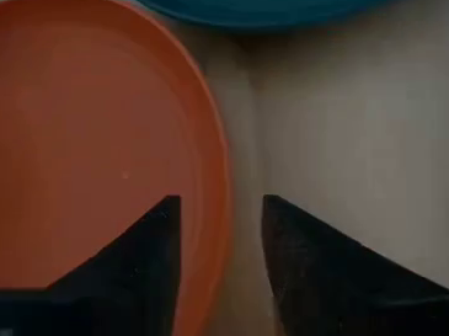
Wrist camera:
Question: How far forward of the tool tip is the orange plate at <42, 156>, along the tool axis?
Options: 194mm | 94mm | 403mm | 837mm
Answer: 94mm

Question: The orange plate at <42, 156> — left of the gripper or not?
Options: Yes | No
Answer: Yes

